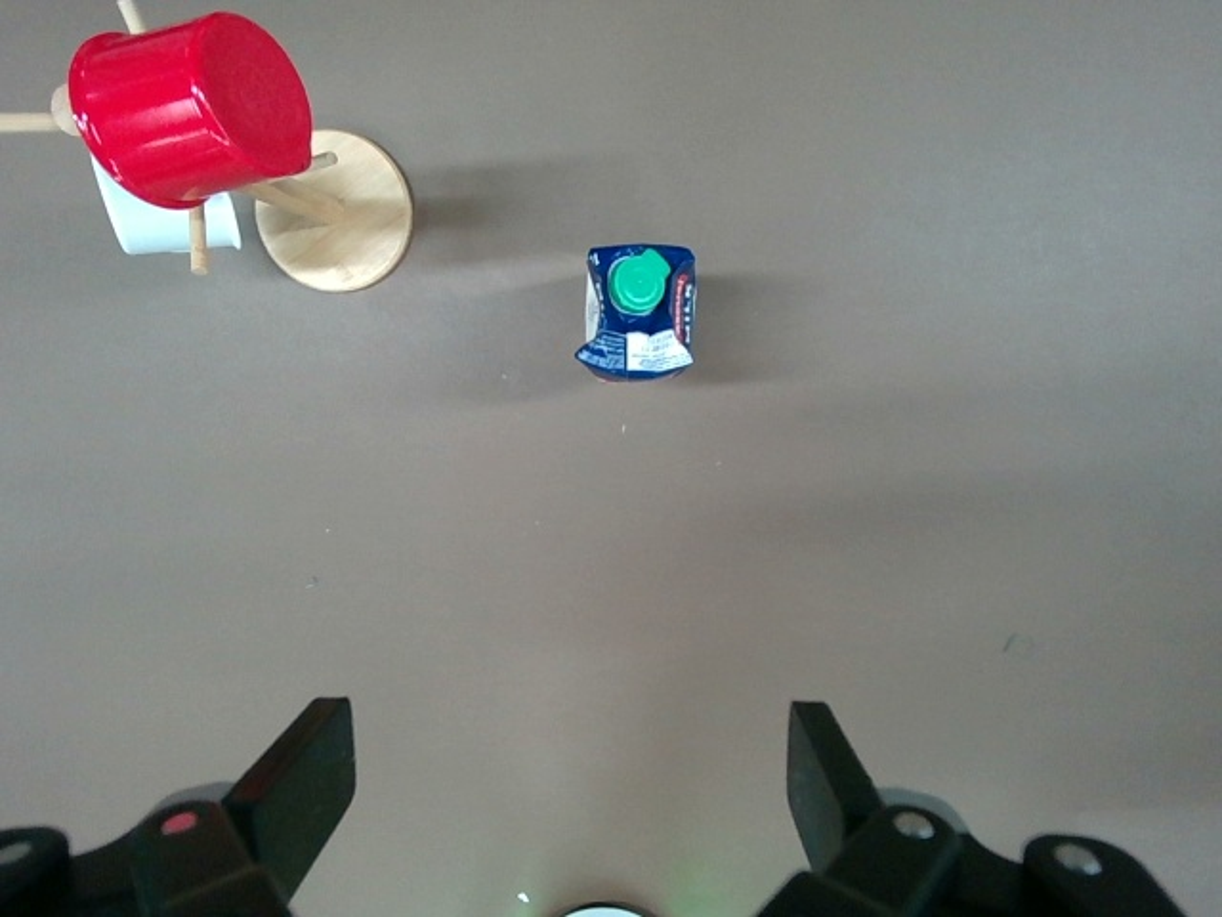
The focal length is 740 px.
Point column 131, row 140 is 30 centimetres above the table.
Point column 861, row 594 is 0 centimetres above the table.
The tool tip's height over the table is 47 centimetres.
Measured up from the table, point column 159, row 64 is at 30 centimetres.
